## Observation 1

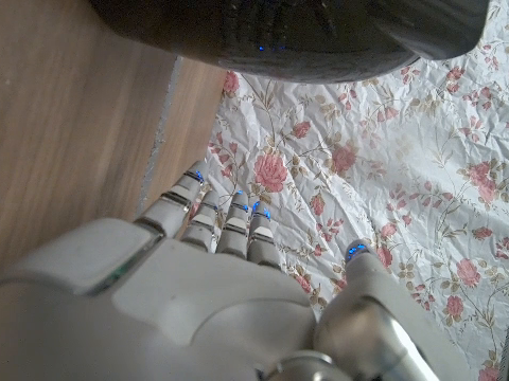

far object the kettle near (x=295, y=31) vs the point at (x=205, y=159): point at (x=205, y=159)
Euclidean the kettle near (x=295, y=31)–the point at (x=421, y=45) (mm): 65
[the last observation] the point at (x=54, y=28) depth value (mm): 119
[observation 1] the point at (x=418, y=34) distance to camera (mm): 113
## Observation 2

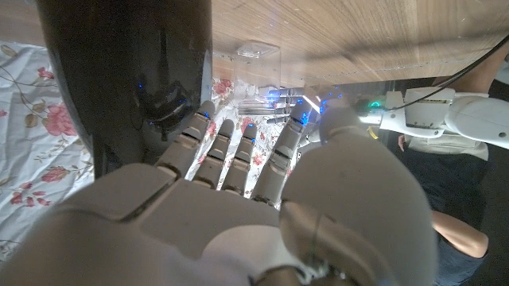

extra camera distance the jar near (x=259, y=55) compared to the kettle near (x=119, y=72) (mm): 232
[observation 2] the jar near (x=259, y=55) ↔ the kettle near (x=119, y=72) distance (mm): 292
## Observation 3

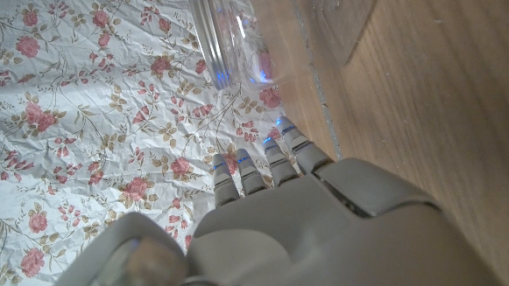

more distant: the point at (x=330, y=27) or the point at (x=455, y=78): point at (x=330, y=27)
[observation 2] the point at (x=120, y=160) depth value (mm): 172
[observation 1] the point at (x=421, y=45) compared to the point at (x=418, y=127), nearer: point at (x=421, y=45)
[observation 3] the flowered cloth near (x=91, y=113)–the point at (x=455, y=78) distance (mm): 955
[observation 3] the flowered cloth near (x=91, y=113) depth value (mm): 726
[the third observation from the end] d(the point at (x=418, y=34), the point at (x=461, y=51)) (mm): 23
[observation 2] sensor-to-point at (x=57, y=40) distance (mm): 146
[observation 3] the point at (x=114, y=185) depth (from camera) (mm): 714
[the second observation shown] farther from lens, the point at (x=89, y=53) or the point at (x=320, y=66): point at (x=320, y=66)
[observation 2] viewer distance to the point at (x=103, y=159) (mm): 165
